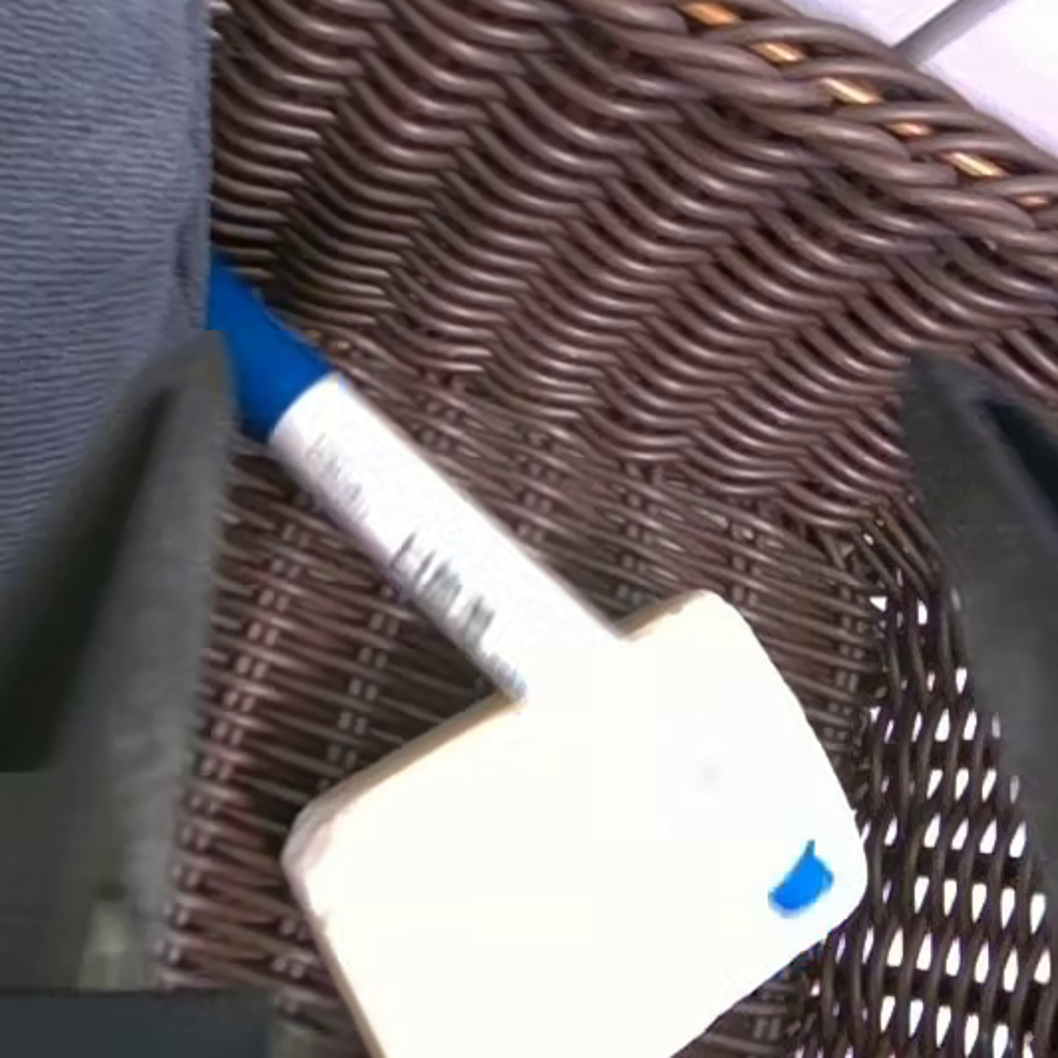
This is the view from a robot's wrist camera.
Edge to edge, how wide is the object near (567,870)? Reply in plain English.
Approximately 9.0 cm.
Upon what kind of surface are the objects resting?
The objects are resting on a brown woven surface that resembles wicker.
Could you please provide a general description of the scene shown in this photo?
A white cylindrical object with a blue end, resembling a marker, lies beside a bright white block-like object that bears a small blue mark. Grey-blue ribbed fabric appears at the left, and dark gripper fingers are visible on both sides. Brown woven material fills the background.
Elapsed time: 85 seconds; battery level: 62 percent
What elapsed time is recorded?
The recorded elapsed time is 85 seconds.
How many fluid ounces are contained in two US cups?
Two US cups contain 16 US fluid ounces.
